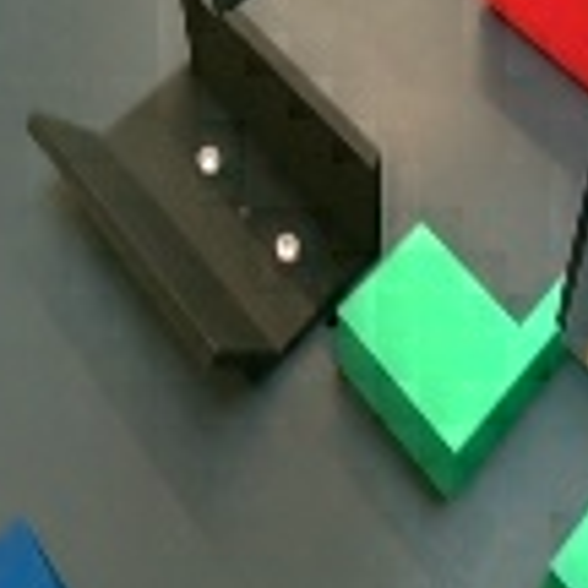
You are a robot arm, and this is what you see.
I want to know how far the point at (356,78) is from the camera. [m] 0.400
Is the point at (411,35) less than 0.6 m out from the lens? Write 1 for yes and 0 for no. 1
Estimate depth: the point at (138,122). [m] 0.388
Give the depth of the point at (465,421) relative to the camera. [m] 0.288
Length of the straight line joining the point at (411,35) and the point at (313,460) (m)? 0.175
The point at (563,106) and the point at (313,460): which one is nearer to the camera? point at (313,460)
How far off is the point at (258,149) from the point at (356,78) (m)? 0.059
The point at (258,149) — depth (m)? 0.376
